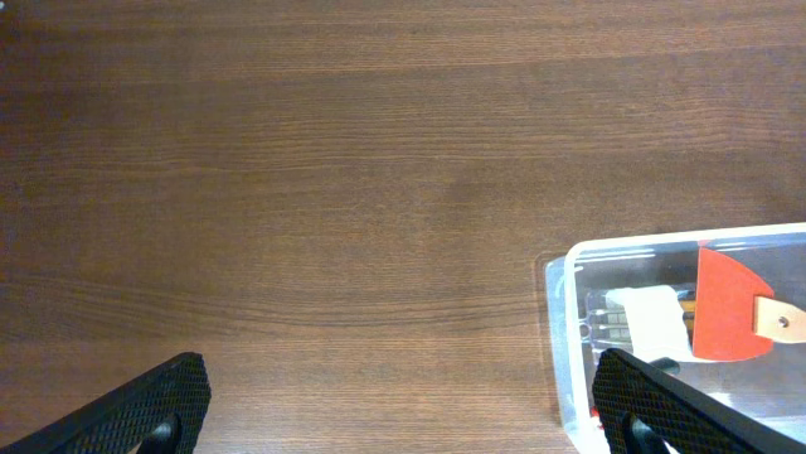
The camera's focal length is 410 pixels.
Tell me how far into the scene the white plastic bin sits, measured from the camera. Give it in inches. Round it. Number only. 15
